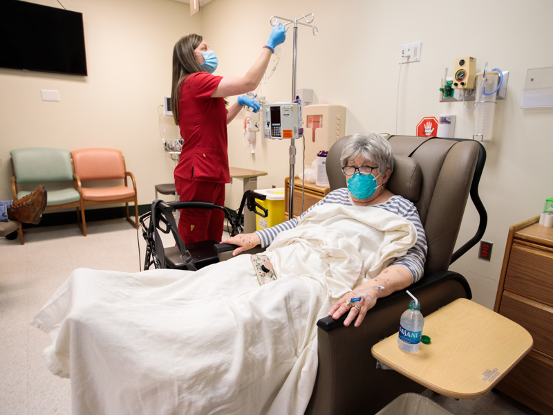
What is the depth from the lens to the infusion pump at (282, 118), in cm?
189.0
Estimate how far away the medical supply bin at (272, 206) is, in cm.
293.2
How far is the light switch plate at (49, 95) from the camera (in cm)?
360.0
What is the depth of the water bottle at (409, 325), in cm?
91.9
